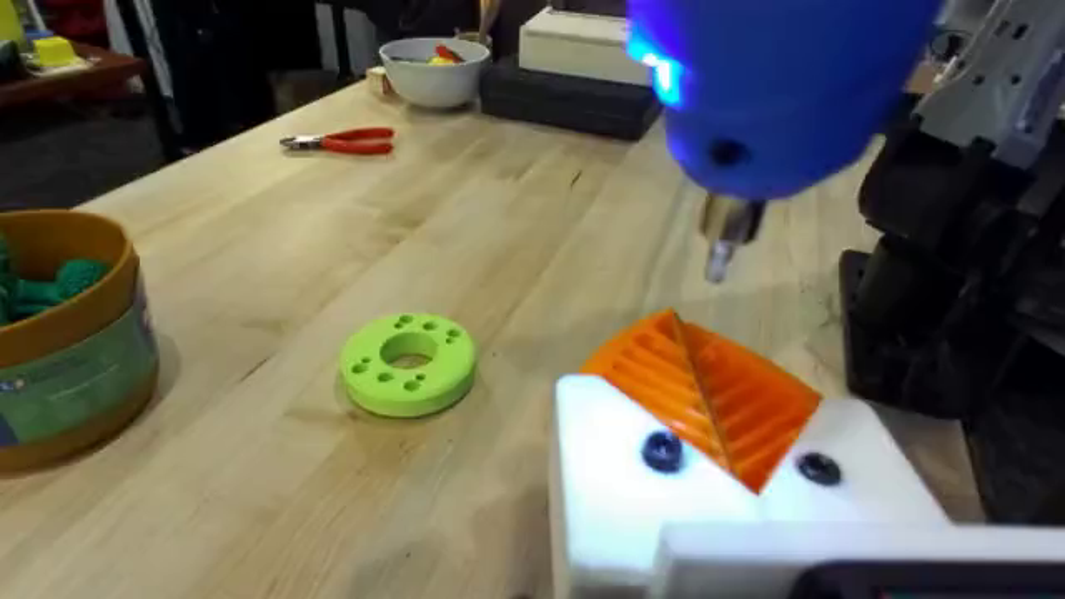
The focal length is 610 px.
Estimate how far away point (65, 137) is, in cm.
300.7
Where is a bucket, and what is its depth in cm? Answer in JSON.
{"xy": [69, 360], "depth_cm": 31.3}
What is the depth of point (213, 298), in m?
0.476
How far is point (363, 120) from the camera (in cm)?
81.6
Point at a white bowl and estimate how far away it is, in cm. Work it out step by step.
Location: (431, 70)
Endpoints: (386, 73), (480, 73)
Apparent span = 480 - 386 = 94 px
True span: about 12.5 cm
Depth = focal length * true span / apparent span = 610 * 12.5 / 94 = 81.1 cm
